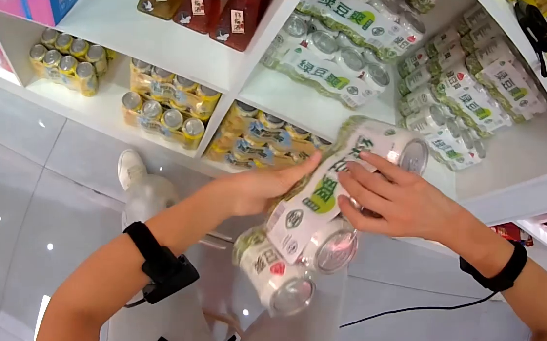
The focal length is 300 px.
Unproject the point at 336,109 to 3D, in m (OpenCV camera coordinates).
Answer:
(0.136, -0.132, 0.629)

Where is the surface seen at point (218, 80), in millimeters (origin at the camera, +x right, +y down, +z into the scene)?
(-101, -167, 535)

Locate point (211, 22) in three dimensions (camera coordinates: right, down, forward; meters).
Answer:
(-0.118, -0.289, 0.526)

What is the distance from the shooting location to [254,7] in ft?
1.644

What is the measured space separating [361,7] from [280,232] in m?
0.412

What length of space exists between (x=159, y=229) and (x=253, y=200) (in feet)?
0.385

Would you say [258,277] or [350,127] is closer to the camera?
[258,277]

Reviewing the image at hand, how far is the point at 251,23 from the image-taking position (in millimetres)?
521

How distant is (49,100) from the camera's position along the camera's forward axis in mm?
781

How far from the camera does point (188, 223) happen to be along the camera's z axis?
0.991ft

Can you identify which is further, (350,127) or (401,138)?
(350,127)

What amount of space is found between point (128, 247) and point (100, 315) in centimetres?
7.5

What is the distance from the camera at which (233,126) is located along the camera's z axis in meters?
0.699

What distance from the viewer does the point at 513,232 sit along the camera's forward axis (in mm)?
1250

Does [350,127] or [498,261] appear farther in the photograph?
[350,127]

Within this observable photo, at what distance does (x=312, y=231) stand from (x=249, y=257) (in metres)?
0.083

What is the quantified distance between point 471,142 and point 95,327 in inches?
33.41

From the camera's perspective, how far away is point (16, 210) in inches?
28.50

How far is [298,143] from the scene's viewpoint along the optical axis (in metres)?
0.705

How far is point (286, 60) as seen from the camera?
1.835ft

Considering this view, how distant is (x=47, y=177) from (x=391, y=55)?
1.081 m
